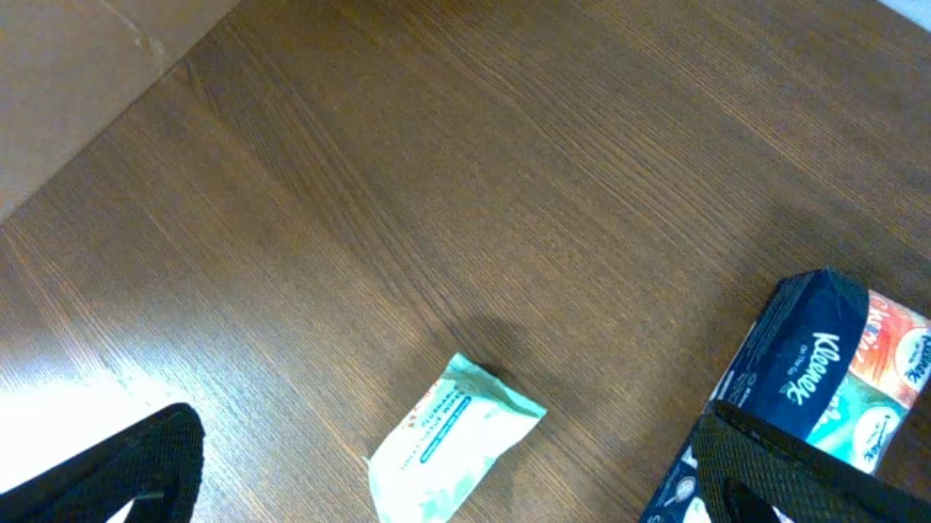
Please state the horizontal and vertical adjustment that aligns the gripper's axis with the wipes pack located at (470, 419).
right by 0.3 cm, then down by 14.0 cm
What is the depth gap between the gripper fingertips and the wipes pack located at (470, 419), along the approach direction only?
14.6 cm
